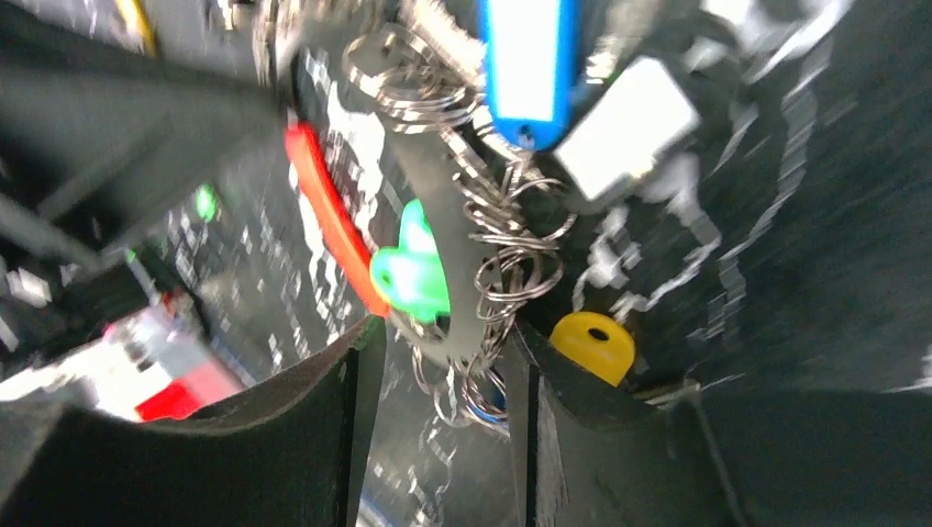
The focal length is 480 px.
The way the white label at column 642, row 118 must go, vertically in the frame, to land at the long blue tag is up.
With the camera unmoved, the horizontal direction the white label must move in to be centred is left.
